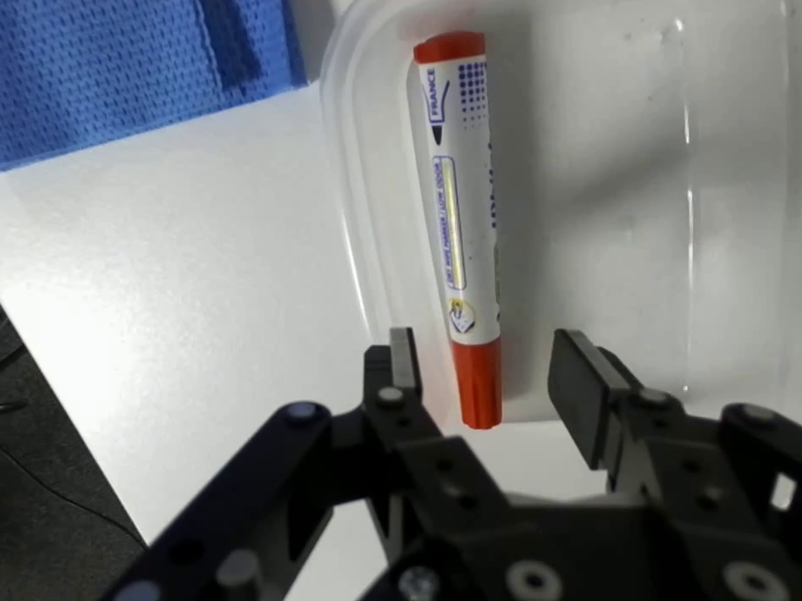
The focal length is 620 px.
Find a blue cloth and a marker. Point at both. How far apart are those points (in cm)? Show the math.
Blue cloth: at (64, 70), depth: about 21.1 cm
Marker: at (449, 56), depth: about 17.8 cm
Offset across the image: about 12.7 cm
Depth offset = 21.1 - 17.8 = 3.3 cm
Total distance = sqrt(offset across the image^2 + depth offset^2) = sqrt(12.7^2 + 3.3^2) = 13.1 cm
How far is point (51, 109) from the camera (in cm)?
21.6
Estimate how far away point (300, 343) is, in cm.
24.8
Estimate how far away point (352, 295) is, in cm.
23.6
